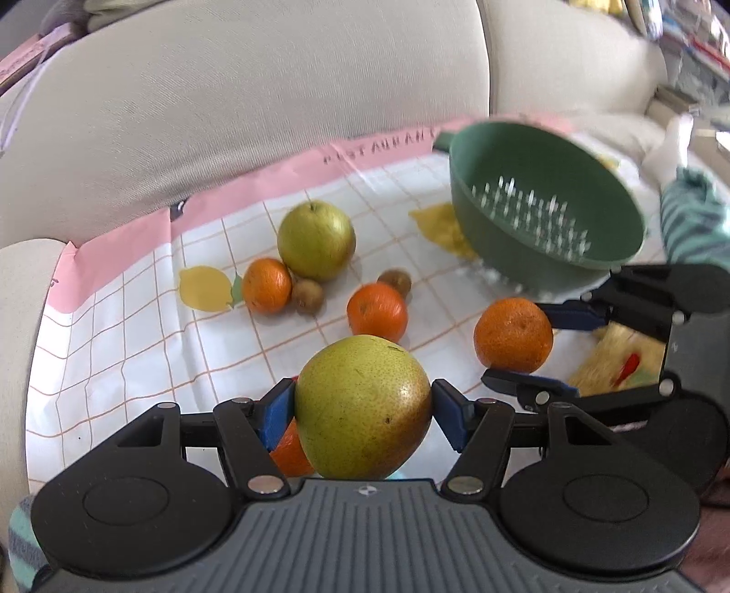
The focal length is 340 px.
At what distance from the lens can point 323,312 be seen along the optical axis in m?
0.275

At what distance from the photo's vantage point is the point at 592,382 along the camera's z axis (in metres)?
0.220

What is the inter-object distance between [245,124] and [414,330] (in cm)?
34.2

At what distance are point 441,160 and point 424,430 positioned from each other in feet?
1.153

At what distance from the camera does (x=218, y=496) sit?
0.178 ft

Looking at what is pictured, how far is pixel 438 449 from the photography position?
21.9 cm

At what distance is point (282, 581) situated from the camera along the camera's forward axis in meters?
0.037

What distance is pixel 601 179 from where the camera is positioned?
277mm

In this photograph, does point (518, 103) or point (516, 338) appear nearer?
point (516, 338)

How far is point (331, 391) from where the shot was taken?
0.126 m

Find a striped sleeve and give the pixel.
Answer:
(694, 219)

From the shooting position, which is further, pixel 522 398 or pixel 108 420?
pixel 108 420

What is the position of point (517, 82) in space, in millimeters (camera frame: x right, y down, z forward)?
(281, -418, 492)

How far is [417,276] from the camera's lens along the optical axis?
11.35 inches

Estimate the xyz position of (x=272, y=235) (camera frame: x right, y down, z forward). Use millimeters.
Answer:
(-93, -69, 320)

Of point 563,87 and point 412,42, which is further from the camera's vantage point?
point 563,87

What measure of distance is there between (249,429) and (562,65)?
0.810 metres

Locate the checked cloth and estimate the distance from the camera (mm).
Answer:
[137,319], 275 mm

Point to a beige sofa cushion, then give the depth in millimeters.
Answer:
(274,91), 371 millimeters

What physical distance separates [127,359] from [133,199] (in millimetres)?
244

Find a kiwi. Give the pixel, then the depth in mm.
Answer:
(395,282), 263 mm

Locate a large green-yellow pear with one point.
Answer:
[364, 406]
